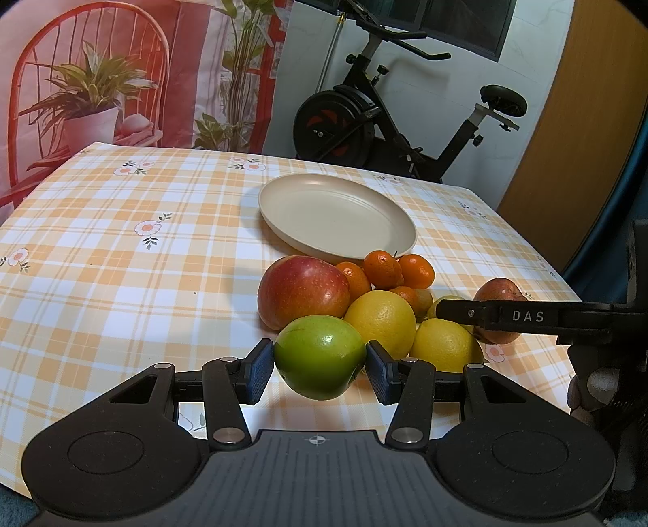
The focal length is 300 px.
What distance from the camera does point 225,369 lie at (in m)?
0.10

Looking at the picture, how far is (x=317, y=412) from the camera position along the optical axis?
19.1 cm

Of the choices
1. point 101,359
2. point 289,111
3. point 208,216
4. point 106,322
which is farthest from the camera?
point 289,111

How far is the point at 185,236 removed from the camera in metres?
0.30

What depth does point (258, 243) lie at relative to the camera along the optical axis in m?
0.32

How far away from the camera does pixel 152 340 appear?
199 mm

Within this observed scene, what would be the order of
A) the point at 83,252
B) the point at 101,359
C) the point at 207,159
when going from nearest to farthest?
the point at 101,359, the point at 83,252, the point at 207,159

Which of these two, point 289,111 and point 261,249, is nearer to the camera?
point 261,249

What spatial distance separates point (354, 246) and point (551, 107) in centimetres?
82.0

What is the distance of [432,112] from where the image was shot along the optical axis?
1301mm

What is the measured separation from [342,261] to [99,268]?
23.7 cm

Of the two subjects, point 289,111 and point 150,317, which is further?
point 289,111

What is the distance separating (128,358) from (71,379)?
51mm

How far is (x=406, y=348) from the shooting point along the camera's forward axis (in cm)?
20.7

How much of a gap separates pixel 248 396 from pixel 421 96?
1627mm

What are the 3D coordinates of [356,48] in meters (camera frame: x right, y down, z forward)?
(0.224, -1.285, 1.360)

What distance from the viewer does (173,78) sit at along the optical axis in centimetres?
58.1

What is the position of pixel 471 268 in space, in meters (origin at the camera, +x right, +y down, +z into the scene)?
(0.212, -0.007, 0.376)

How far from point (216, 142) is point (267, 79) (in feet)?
0.99

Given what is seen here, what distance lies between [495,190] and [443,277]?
4.156 feet

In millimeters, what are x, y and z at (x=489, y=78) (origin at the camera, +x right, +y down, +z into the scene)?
(821, -928, 1041)

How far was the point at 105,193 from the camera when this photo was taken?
324mm

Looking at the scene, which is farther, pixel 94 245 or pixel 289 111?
pixel 289 111
